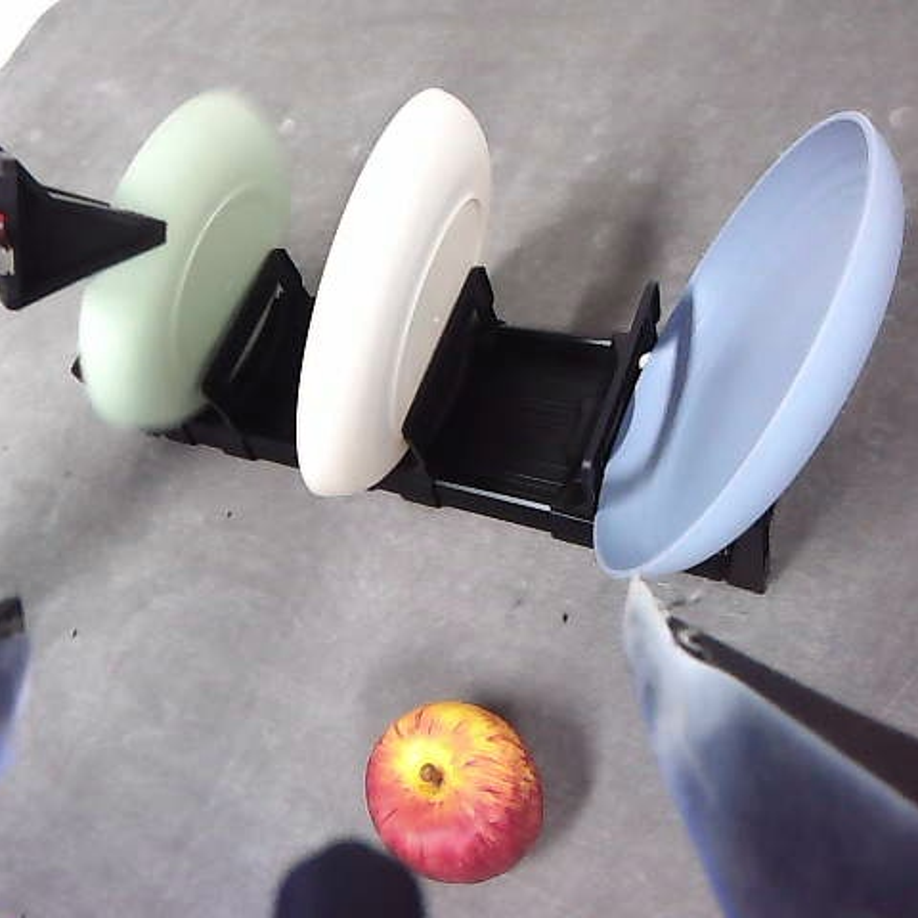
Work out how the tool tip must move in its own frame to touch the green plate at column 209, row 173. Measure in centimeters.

left: 6 cm, up: 5 cm, forward: 34 cm

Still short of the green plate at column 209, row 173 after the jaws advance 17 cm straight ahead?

yes

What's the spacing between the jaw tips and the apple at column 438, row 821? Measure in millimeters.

53 mm

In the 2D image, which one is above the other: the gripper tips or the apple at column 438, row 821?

the gripper tips

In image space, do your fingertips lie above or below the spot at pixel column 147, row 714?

above

